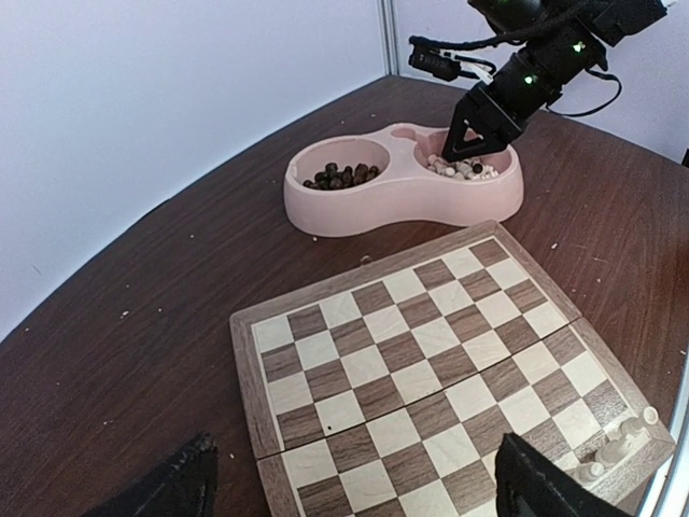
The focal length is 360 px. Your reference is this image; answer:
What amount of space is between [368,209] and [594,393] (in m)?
0.29

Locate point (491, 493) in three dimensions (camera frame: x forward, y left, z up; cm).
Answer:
(19.4, -8.9, -14.6)

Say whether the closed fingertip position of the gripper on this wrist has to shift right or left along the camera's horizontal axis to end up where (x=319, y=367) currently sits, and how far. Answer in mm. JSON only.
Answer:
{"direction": "left", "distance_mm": 29}

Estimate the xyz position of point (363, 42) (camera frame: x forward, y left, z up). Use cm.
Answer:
(72.7, -2.0, 52.4)

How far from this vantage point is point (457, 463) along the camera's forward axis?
21.2 centimetres

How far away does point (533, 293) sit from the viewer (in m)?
0.29

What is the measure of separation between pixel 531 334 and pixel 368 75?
740 mm

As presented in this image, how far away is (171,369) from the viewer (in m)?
0.32

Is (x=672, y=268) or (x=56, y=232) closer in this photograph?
(x=672, y=268)

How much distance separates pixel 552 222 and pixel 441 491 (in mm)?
325

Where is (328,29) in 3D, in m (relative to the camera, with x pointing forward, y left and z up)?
(0.646, 0.054, 0.503)

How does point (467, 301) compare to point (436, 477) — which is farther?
point (467, 301)

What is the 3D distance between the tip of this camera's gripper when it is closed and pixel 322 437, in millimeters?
162

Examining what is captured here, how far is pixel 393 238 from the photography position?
0.40 meters

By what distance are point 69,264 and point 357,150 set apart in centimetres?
48.7

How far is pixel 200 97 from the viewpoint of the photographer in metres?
0.53

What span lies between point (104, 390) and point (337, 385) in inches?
10.22

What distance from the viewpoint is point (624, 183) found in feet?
1.38

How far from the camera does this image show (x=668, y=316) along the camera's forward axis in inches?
10.81

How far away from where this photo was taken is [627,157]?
0.46 meters

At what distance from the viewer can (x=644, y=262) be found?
1.064ft

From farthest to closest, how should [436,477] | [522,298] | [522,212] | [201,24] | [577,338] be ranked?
[201,24]
[522,212]
[522,298]
[577,338]
[436,477]

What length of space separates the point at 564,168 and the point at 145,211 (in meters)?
0.66

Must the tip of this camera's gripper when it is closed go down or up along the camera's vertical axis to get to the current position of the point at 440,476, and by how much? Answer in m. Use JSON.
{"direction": "down", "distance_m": 0.083}

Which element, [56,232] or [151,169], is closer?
[56,232]

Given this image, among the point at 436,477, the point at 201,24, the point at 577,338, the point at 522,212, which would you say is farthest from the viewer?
the point at 201,24

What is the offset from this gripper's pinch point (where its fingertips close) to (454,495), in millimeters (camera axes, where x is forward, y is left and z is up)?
(105, -64, -94)
